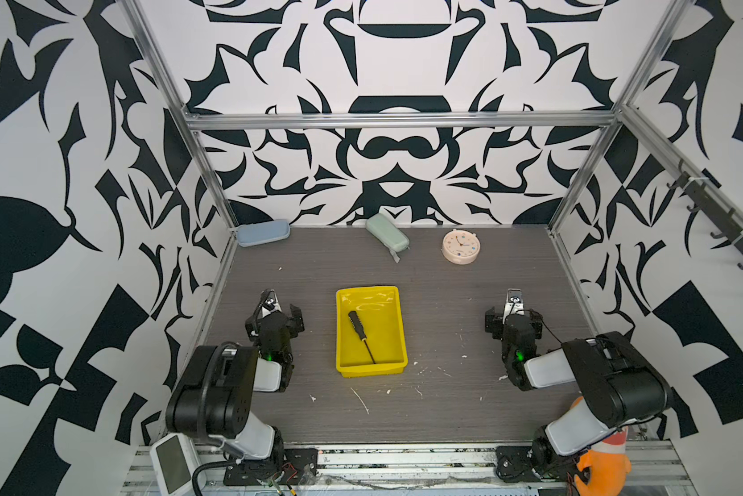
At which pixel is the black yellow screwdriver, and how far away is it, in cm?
(355, 322), 96.2 cm
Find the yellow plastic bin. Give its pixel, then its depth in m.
(377, 309), 1.031 m
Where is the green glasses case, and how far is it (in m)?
(396, 242), 1.154 m
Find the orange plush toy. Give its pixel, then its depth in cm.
(607, 465), 71.6 cm
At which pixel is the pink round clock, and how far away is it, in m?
(460, 247), 1.143 m
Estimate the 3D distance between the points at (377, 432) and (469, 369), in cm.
29.1
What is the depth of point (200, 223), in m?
1.07
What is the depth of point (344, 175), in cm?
111.7
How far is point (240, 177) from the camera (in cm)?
112.3
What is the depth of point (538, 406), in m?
0.83
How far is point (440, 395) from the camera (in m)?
0.86
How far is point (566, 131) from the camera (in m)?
1.00
